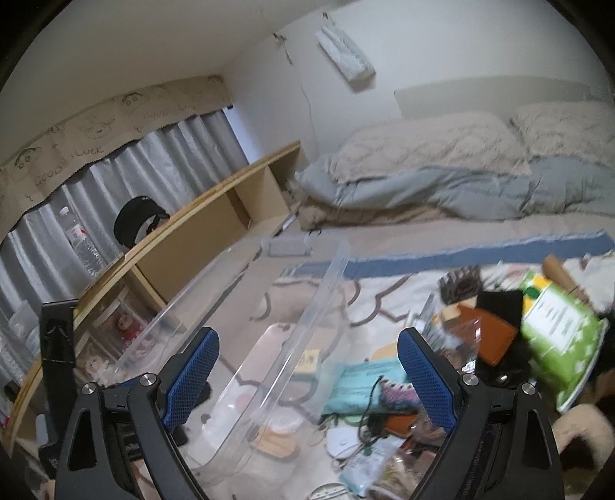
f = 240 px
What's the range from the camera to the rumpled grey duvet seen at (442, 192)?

Roughly 58.9 cm from the viewpoint.

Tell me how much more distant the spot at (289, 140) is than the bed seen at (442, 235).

I'd say 60.4 cm.

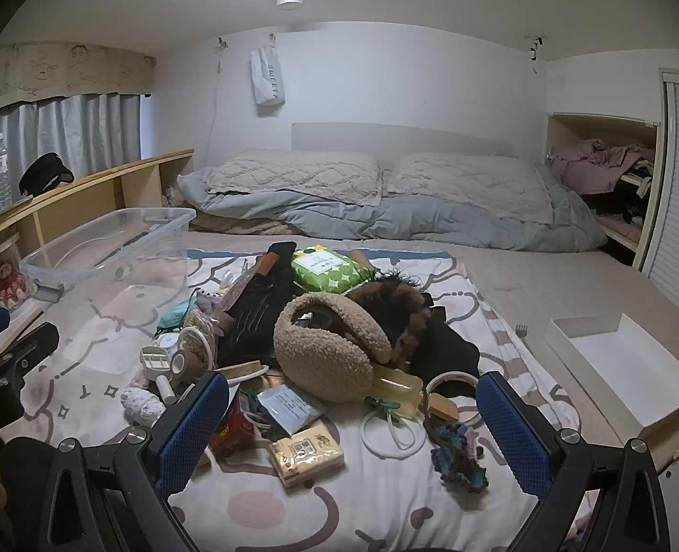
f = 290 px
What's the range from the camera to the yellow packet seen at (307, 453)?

Roughly 26.8 cm from the viewpoint.

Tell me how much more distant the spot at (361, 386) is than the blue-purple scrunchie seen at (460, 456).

I'd say 9.8 cm.

